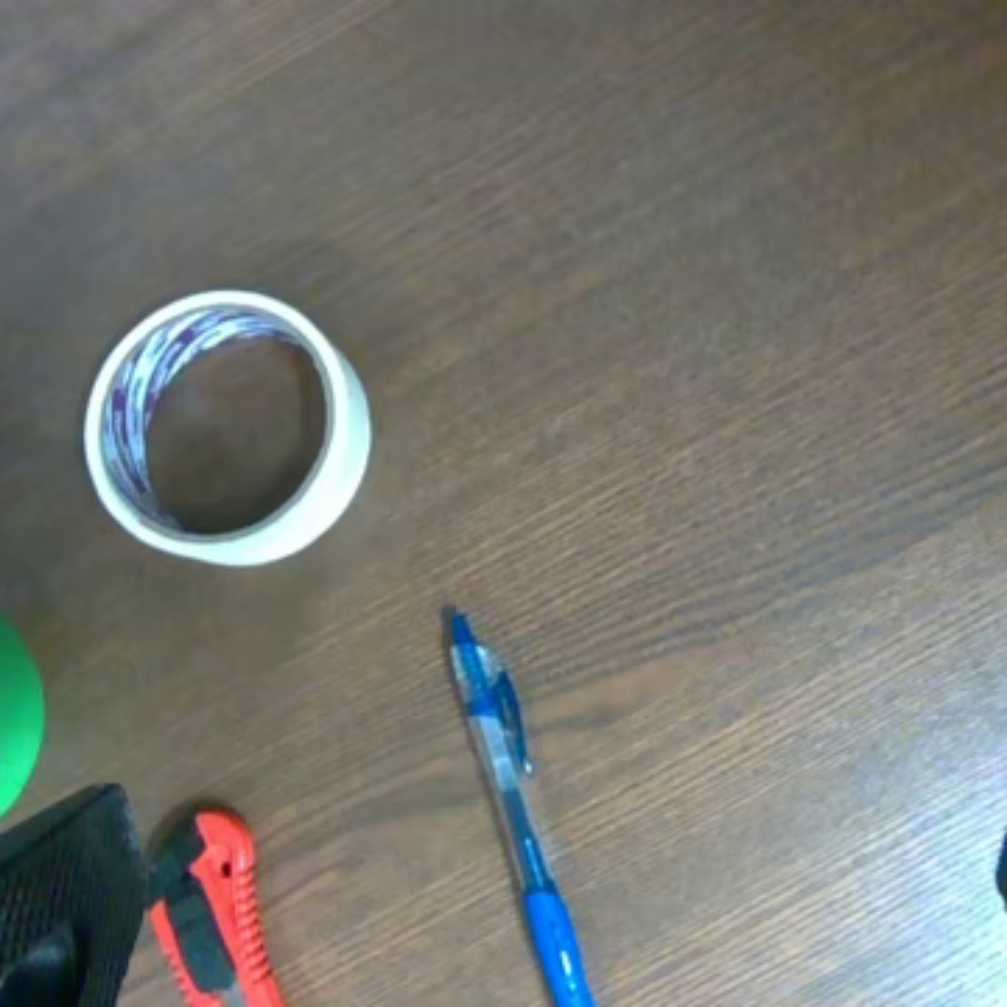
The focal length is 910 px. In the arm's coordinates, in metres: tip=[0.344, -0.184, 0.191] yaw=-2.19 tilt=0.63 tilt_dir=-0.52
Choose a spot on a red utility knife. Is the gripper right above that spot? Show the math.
Red utility knife: at (205, 865)
Going straight down, the gripper lands at: (628, 735)
Error right in the picture ≈ -0.134 m
Error up in the picture ≈ -0.041 m
Picture right, in the arm's axes = (cos(yaw), sin(yaw)) = (cos(-2.19), sin(-2.19)) = (-0.580, -0.814)
Picture up, in the arm's axes = (-sin(yaw), cos(yaw)) = (0.814, -0.580)
Move = error right × picture right + error up × picture up = -0.134 × (-0.580, -0.814) + (-0.041) × (0.814, -0.580) = (0.044, 0.133) m
New position = tip + move = (0.344, -0.184) + (0.044, 0.133) = (0.388, -0.051) m
Distance to move = √(0.044² + 0.133²) = 0.140 m
Lined up (within 0.02 m)? 0.140 ≥ 0.02, so no
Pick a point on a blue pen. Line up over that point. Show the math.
Blue pen: at (485, 683)
Going straight down, the gripper lands at: (628, 735)
Error right in the picture ≈ -0.046 m
Error up in the picture ≈ 0.016 m
Picture right, in the arm's axes = (cos(yaw), sin(yaw)) = (cos(-2.19), sin(-2.19)) = (-0.580, -0.814)
Picture up, in the arm's axes = (-sin(yaw), cos(yaw)) = (0.814, -0.580)
Move = error right × picture right + error up × picture up = -0.046 × (-0.580, -0.814) + 0.016 × (0.814, -0.580) = (0.040, 0.028) m
New position = tip + move = (0.344, -0.184) + (0.040, 0.028) = (0.384, -0.156) m
Distance to move = √(0.040² + 0.028²) = 0.049 m
Lined up before moving (within 0.02 m)? 0.049 ≥ 0.02, so no
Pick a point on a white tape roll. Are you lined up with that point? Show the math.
White tape roll: at (225, 317)
Going straight down, the gripper lands at: (628, 735)
Error right in the picture ≈ -0.138 m
Error up in the picture ≈ 0.140 m
Picture right, in the arm's axes = (cos(yaw), sin(yaw)) = (cos(-2.19), sin(-2.19)) = (-0.580, -0.814)
Picture up, in the arm's axes = (-sin(yaw), cos(yaw)) = (0.814, -0.580)
Move = error right × picture right + error up × picture up = -0.138 × (-0.580, -0.814) + 0.140 × (0.814, -0.580) = (0.194, 0.031) m
New position = tip + move = (0.344, -0.184) + (0.194, 0.031) = (0.538, -0.153) m
Distance to move = √(0.194² + 0.031²) = 0.196 m
Lined up (within 0.02 m)? 0.196 ≥ 0.02, so no
